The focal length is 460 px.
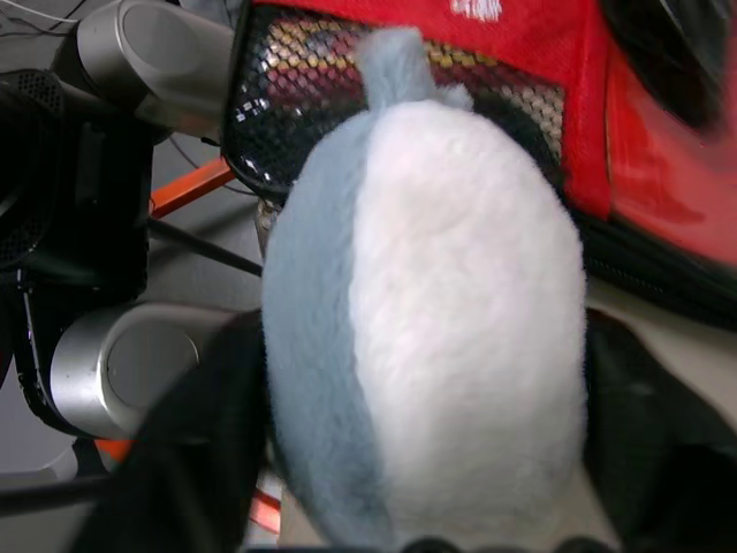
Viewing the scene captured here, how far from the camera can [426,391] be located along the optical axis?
0.060 m

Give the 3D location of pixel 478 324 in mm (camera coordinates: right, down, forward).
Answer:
(16, 7, 62)

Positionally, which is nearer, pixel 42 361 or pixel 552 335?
pixel 552 335

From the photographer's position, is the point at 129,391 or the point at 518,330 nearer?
the point at 518,330

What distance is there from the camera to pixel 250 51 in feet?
0.462

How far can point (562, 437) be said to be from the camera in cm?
6.8

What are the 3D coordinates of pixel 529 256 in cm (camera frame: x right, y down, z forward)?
(2.5, -0.3, 6.7)

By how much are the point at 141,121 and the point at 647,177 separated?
12.34 inches

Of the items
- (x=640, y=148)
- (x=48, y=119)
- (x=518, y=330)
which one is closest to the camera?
(x=518, y=330)

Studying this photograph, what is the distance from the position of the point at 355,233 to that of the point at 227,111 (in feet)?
0.327

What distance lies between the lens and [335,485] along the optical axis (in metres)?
0.067

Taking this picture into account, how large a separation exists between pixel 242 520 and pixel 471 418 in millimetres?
40

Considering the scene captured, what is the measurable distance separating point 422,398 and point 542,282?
25mm

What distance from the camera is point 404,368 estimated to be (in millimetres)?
60

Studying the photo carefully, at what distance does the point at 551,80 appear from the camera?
0.447 feet

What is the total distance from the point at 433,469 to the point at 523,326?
23 millimetres

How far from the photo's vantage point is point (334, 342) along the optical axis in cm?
6.3

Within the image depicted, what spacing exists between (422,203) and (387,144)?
0.011 metres

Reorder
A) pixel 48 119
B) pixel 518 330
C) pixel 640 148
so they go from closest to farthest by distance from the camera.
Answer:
pixel 518 330 → pixel 640 148 → pixel 48 119

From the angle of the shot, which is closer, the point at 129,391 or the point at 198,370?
the point at 198,370

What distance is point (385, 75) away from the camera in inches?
3.19

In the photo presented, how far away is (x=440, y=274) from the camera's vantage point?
63 millimetres

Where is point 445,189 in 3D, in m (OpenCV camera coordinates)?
(0.012, -0.013, 0.067)
